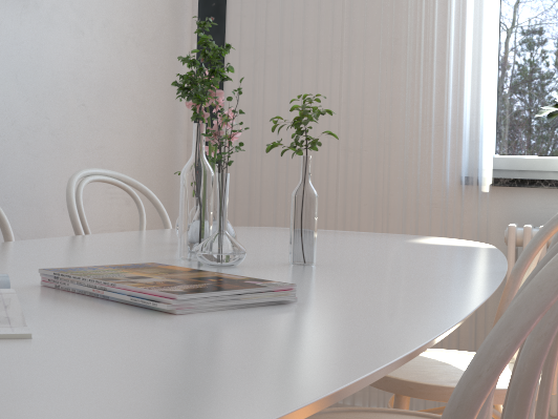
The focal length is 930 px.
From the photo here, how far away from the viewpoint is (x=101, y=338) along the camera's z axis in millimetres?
842

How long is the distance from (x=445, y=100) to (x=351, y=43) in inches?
15.9

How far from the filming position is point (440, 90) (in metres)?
3.38

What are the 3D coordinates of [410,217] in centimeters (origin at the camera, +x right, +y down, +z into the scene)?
(47, 3, 343)

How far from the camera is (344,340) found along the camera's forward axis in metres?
0.89

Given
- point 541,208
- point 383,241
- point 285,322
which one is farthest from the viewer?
point 541,208

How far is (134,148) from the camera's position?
334 cm

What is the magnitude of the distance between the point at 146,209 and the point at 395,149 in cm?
95

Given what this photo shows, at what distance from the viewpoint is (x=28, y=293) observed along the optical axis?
1102mm

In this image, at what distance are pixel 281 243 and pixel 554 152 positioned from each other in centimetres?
188

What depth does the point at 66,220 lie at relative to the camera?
115 inches

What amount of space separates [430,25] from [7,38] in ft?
5.14

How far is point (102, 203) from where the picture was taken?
123 inches

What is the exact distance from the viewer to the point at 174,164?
3.68 m

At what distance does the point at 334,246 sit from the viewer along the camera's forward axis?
2.03 metres

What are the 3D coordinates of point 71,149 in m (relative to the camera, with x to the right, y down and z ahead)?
(-0.66, -0.19, 2.92)

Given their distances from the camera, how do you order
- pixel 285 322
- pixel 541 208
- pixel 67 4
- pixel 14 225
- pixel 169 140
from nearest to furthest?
1. pixel 285 322
2. pixel 14 225
3. pixel 67 4
4. pixel 541 208
5. pixel 169 140

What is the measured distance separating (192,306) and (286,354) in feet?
0.74

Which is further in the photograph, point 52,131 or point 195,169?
point 52,131

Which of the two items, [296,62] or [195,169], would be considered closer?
[195,169]

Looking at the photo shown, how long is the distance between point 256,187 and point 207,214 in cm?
207

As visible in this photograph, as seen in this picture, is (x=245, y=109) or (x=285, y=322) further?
(x=245, y=109)

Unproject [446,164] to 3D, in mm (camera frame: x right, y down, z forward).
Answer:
(600, -165, 3409)
